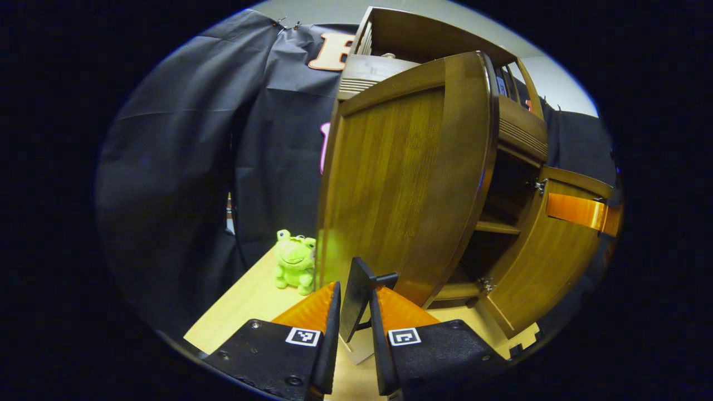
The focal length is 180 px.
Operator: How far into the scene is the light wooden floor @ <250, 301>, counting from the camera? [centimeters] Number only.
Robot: 40.3
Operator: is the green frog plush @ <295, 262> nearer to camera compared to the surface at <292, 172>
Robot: yes
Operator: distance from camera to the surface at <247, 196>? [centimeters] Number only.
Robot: 63.2
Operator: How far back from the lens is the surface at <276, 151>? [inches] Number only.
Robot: 25.2
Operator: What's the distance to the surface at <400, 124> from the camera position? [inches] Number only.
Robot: 6.0
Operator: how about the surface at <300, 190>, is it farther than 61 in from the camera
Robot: no
